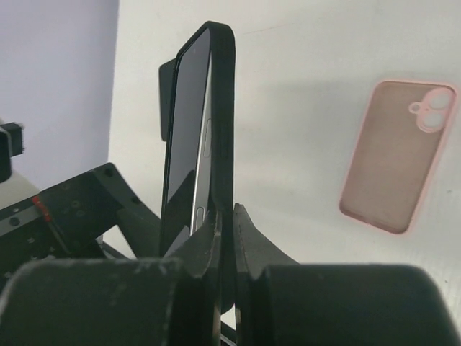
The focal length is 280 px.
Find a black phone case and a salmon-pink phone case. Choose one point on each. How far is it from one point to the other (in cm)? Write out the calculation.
Black phone case: pixel (221, 35), depth ≈ 12.7 cm
Salmon-pink phone case: pixel (405, 125), depth ≈ 27.7 cm
Difference in the image plane ≈ 17.9 cm
Depth difference = 27.7 - 12.7 = 15.0 cm
Straight-line distance = sqrt(difference in the image plane^2 + depth difference^2) = sqrt(17.9^2 + 15.0^2) = 23.4 cm
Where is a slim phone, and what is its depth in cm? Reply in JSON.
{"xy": [199, 158], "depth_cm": 13.4}
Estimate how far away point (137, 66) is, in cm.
60.0
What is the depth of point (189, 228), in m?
0.139
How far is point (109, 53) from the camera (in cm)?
73.3
